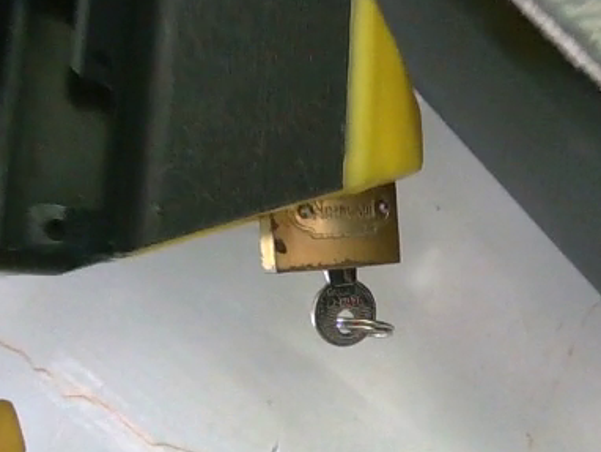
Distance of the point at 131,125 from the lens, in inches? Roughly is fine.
4 in.
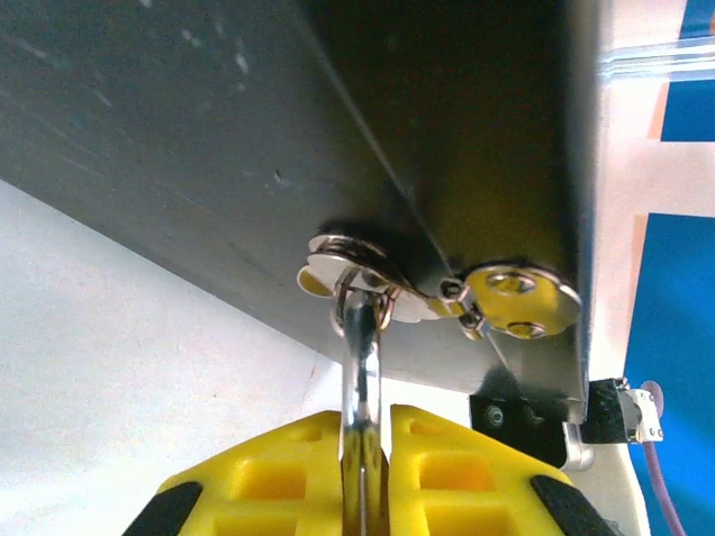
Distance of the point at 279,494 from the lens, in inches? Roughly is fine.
3 in.
